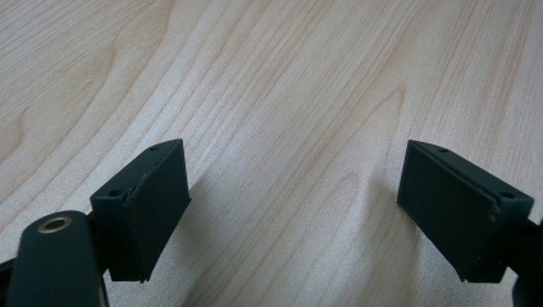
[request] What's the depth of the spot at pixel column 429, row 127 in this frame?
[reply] It's roughly 0.116 meters from the lens.
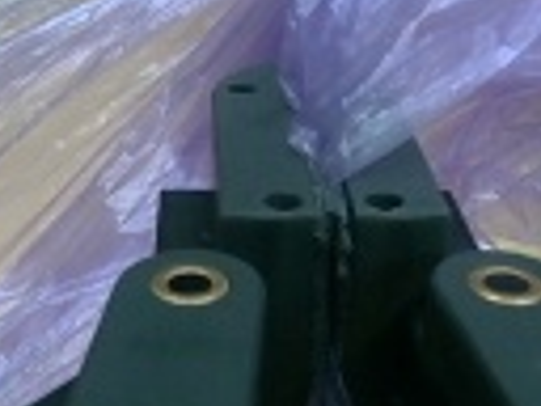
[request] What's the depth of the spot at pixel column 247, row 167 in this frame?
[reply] It's roughly 0.089 meters from the lens.
